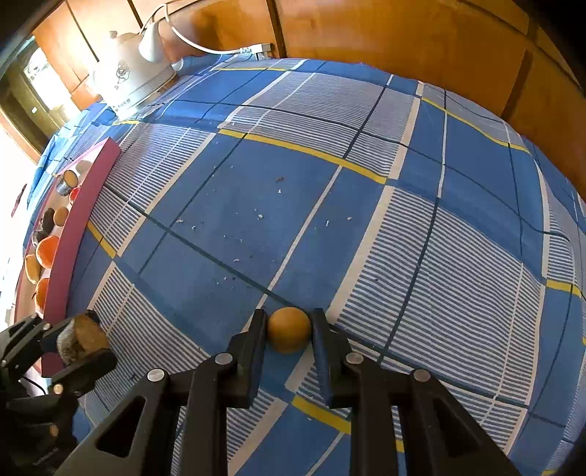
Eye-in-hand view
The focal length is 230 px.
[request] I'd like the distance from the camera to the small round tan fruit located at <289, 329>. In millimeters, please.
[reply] 105 millimeters
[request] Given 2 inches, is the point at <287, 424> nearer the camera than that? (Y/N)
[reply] N
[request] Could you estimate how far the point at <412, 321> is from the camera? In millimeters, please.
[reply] 110 millimeters
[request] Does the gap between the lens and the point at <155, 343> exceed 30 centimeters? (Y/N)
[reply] N
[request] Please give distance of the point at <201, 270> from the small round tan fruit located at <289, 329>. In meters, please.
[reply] 0.072 meters
